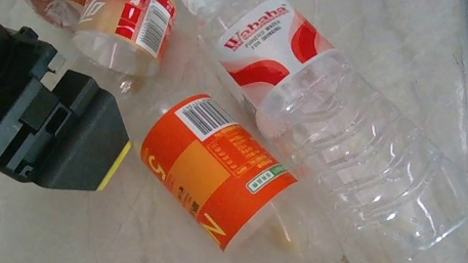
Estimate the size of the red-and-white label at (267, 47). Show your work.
Actual size ≈ 5.1 cm
Edge pixels: (232, 76), (305, 18)
Size in pixels = sqrt((305 - 232)^2 + (76 - 18)^2) = 93 px
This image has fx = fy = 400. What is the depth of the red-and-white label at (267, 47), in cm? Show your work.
Distance from the camera = focal length * actual size / size in pixels = 400 * 5.1 / 93 = 21.9 cm
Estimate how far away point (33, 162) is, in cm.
19.3
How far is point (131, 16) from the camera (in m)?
0.26
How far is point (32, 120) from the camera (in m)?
0.18
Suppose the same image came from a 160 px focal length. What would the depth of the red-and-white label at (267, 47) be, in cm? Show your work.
Distance from the camera = focal length * actual size / size in pixels = 160 * 5.1 / 93 = 8.8 cm
